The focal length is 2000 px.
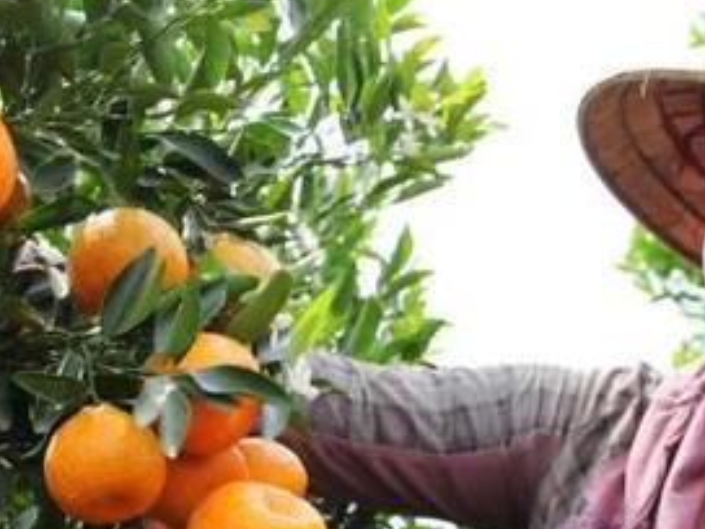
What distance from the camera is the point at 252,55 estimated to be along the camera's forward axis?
1.45 meters

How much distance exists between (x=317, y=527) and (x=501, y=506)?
629mm

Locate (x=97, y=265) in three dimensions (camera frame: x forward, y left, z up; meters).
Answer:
(1.14, 0.14, 0.00)

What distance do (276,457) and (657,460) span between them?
0.55m

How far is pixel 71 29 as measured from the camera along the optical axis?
3.75 ft

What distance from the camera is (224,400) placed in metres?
1.06

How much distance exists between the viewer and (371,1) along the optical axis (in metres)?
1.45

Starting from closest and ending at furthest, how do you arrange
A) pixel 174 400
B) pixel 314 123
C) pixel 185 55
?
pixel 174 400, pixel 185 55, pixel 314 123

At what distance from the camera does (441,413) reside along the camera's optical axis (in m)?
1.65

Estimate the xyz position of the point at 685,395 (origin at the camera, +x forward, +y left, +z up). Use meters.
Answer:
(1.68, -0.28, -0.11)

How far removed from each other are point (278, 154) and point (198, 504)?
0.36 meters

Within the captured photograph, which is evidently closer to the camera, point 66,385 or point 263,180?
point 66,385

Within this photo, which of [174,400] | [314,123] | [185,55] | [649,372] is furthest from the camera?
[649,372]

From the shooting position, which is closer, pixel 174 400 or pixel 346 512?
pixel 174 400

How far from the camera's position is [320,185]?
1522 mm

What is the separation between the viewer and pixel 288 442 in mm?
1533

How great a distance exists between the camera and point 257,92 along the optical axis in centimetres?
136

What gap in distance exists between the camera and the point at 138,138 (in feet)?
3.95

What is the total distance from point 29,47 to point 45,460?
9.1 inches

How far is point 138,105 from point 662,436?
64 cm

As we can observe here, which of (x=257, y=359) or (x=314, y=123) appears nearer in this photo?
(x=257, y=359)

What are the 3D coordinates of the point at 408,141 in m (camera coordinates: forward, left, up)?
(1.55, -0.04, 0.10)

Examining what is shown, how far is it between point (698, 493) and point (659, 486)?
0.03 m
